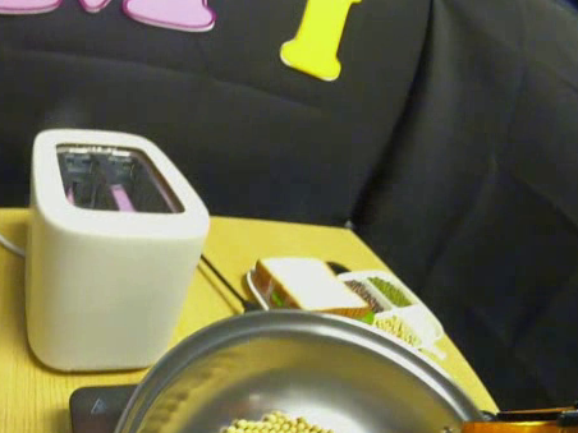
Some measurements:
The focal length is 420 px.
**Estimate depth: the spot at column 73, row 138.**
Roughly 0.341 m.

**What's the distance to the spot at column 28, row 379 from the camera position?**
Roughly 0.247 m.

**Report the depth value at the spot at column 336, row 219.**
Roughly 1.020 m.

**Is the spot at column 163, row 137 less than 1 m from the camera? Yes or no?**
Yes.

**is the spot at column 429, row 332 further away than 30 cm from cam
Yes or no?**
Yes.

